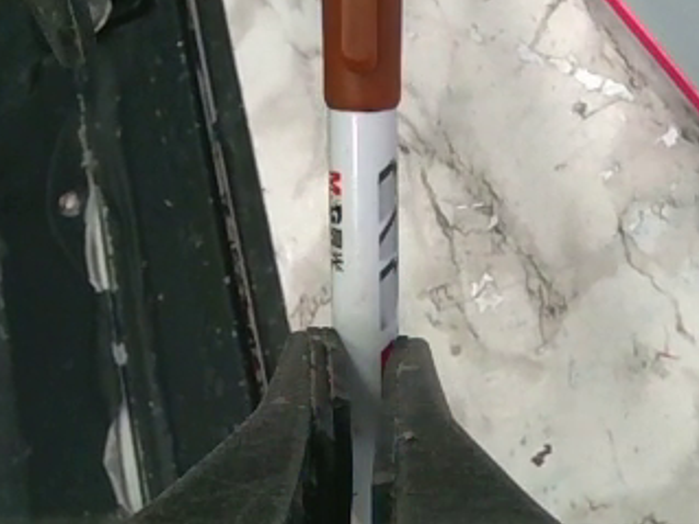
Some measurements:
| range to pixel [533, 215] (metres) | 0.378 |
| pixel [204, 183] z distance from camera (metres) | 0.447 |
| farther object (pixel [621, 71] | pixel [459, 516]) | pixel [621, 71] |
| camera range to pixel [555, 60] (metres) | 0.385 |
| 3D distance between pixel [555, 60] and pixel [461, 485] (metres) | 0.325 |
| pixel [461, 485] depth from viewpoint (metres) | 0.087 |
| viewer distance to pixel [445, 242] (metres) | 0.392 |
